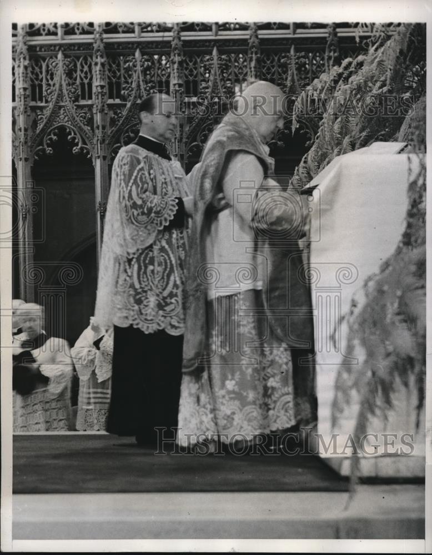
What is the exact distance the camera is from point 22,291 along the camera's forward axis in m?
4.26

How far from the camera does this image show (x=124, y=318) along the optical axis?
13.9 feet

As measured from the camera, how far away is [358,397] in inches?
165

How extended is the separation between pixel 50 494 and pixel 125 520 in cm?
44

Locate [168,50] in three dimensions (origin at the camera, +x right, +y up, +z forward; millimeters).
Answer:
(-265, 1271, 4301)

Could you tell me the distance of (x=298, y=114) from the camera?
14.0 ft

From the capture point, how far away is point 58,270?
4.25m

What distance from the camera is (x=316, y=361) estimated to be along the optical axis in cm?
421

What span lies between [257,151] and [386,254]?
91cm

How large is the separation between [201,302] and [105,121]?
1154mm

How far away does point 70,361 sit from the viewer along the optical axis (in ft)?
13.9

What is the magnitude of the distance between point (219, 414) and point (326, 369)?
0.64 metres

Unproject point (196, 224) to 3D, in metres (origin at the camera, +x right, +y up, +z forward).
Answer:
(-0.11, 0.29, 4.25)

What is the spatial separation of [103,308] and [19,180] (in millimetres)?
858

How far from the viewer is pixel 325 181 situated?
4.23 metres

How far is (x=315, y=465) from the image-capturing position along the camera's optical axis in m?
4.20

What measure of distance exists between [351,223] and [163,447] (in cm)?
159

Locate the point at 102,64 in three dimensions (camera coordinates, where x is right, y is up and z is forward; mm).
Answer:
(-639, 1201, 4328)
